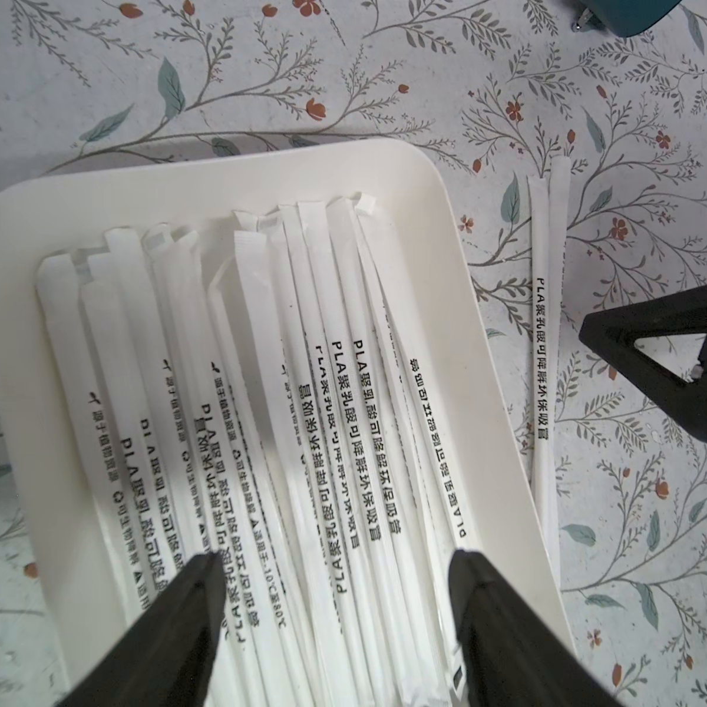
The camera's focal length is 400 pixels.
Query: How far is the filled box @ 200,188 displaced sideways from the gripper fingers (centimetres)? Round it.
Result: Close to 6 centimetres to the left.
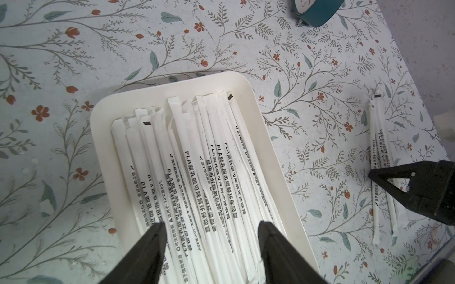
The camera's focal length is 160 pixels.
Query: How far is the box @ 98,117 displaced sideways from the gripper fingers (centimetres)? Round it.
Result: Close to 12 centimetres to the left.
